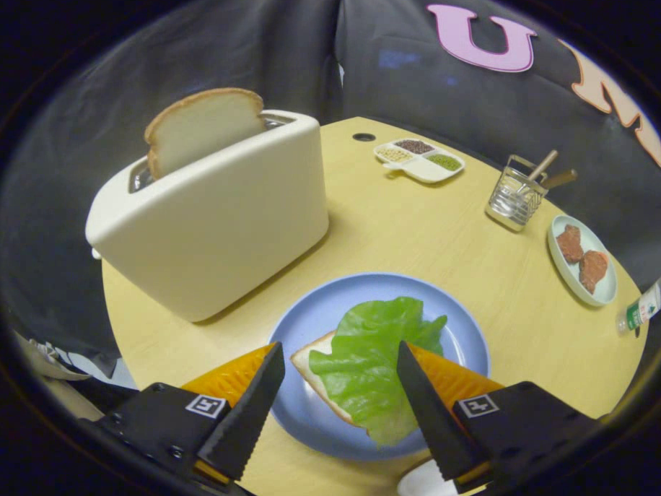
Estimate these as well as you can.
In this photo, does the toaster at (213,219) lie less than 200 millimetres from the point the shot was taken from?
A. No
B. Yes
B.
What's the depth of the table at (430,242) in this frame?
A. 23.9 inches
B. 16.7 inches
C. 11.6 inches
C.
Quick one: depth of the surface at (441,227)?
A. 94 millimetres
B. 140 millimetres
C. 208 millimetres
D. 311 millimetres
D.
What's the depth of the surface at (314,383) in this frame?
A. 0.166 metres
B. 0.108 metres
A.
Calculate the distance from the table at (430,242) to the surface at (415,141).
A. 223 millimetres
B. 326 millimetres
B.
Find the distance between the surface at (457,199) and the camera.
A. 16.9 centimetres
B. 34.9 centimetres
B.
